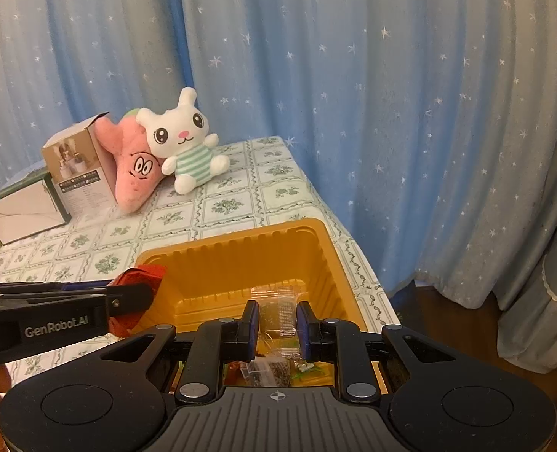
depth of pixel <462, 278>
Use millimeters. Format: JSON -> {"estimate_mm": 970}
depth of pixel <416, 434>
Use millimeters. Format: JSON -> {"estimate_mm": 38}
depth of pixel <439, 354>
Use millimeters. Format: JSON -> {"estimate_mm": 67}
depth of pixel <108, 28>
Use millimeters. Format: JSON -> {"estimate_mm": 532}
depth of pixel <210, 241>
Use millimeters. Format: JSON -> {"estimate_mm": 305}
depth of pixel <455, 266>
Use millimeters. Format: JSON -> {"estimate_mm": 976}
